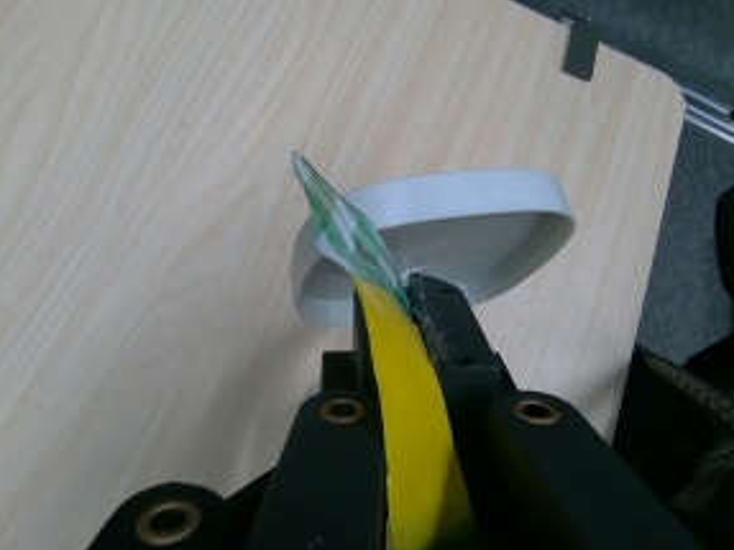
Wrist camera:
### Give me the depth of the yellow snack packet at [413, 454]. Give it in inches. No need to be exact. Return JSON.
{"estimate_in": 3}

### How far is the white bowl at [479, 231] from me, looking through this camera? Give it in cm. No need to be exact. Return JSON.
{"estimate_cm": 16}

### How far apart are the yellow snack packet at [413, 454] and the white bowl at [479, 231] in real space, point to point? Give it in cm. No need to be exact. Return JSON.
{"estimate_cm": 10}

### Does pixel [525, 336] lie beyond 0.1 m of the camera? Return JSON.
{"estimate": true}

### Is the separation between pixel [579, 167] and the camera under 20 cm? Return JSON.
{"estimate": false}

